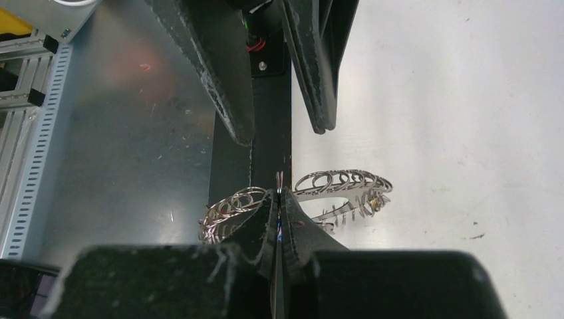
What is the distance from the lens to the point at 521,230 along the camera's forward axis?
1.130ft

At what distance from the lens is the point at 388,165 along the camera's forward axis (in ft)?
1.30

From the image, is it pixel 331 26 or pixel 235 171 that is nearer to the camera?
pixel 331 26

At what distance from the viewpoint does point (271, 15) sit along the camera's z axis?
0.48 meters

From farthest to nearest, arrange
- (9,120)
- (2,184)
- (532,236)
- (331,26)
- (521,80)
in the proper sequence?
(9,120)
(2,184)
(521,80)
(532,236)
(331,26)

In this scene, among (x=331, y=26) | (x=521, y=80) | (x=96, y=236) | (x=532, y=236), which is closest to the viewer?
(x=331, y=26)

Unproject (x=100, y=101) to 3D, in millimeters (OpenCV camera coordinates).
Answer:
(-341, -114, 533)

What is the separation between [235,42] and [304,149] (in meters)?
0.30

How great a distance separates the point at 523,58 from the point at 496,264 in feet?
0.94

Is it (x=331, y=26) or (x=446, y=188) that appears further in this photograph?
(x=446, y=188)

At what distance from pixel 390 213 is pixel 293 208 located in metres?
0.30

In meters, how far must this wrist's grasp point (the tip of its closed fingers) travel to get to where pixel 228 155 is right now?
0.31

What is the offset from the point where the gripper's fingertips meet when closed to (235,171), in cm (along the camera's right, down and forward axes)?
(-7.0, -0.4, 28.8)

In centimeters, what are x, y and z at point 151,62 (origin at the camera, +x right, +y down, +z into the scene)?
(-24.3, -18.5, 53.2)

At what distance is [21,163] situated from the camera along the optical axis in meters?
0.53

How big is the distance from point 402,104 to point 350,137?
9.0 centimetres

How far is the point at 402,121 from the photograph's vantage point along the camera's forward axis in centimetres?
40.8

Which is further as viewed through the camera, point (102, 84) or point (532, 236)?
point (102, 84)

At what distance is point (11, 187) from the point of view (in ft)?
1.71

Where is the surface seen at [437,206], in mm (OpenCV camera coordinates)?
(200, 57, 369)

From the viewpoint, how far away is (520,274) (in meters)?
0.33

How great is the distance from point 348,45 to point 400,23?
0.289 ft

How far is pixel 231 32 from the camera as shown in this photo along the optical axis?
133 mm

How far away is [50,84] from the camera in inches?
22.46

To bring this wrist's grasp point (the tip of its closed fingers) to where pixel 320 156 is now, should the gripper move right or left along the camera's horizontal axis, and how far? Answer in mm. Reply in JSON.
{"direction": "right", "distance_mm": 57}

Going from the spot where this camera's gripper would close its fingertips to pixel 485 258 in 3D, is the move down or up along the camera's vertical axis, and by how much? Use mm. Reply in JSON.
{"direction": "down", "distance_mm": 99}

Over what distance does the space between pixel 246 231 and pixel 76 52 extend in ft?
2.24
